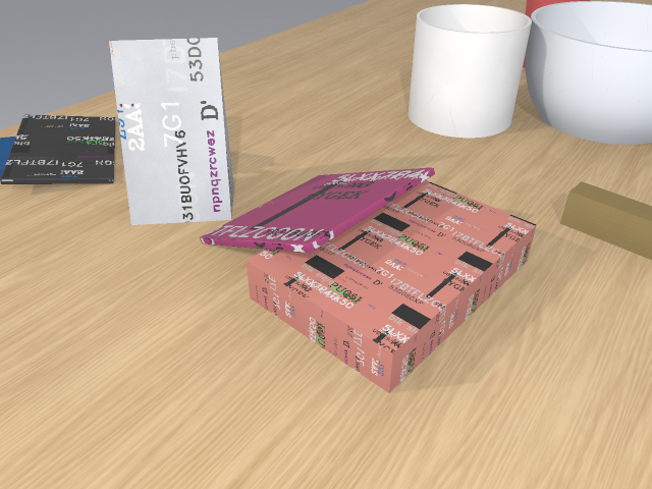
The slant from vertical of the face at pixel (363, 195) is 67°.
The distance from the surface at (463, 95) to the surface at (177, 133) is 0.234 meters.
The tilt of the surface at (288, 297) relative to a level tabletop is 90°.
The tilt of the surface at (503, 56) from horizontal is 90°.
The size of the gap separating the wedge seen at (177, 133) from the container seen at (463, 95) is 0.183 meters.
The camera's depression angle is 36°.
